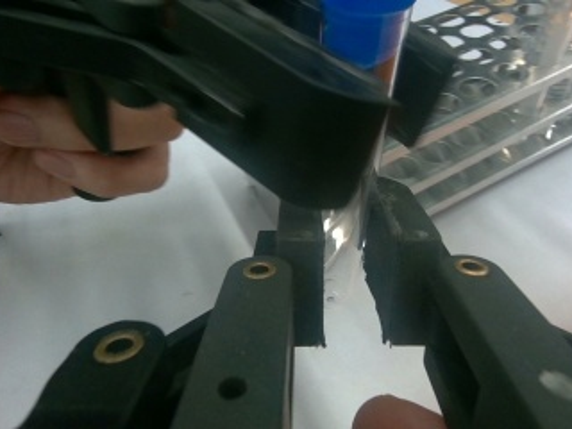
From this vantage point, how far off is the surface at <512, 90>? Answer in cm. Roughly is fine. Maybe 18cm.
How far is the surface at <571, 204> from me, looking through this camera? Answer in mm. Approximately 220mm.
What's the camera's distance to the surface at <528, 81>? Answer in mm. That's 188mm.
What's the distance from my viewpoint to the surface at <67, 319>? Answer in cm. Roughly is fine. Around 23cm.
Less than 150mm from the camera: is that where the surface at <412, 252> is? yes
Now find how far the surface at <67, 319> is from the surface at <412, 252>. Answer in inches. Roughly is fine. My estimate is 9in.
